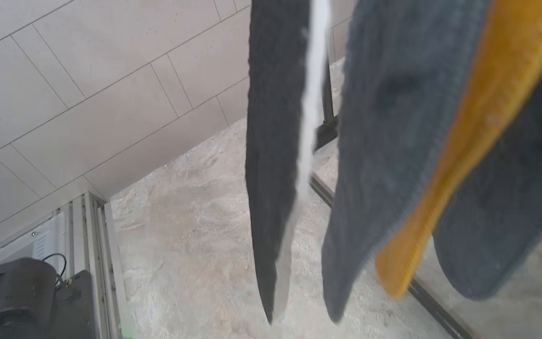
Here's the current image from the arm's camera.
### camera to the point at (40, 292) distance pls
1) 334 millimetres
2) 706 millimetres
1) 334 millimetres

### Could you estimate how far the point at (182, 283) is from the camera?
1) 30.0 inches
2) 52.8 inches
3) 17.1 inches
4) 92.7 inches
3) 17.1 inches

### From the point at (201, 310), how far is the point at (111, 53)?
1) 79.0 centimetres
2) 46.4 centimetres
2) 46.4 centimetres

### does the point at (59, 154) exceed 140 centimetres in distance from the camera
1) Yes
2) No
2) No

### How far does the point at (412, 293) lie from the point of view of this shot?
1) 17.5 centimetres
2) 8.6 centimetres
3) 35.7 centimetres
3) 35.7 centimetres

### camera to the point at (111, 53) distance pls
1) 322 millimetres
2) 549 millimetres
2) 549 millimetres

